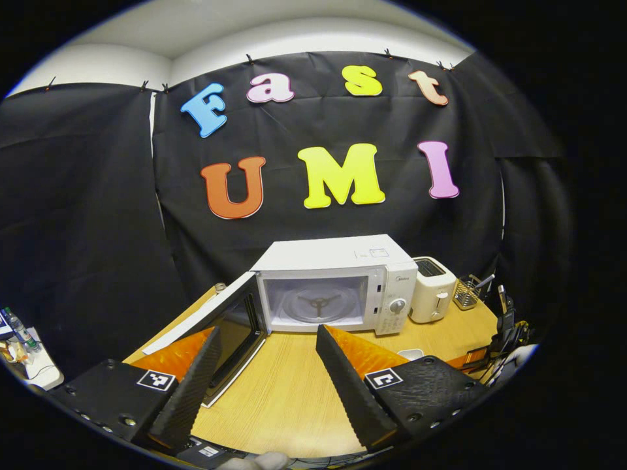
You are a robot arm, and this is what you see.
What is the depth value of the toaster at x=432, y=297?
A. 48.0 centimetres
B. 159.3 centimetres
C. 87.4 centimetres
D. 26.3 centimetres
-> A.
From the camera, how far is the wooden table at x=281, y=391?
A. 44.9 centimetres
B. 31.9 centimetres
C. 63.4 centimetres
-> B.
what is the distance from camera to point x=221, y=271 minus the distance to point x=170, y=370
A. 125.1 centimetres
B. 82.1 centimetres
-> B.
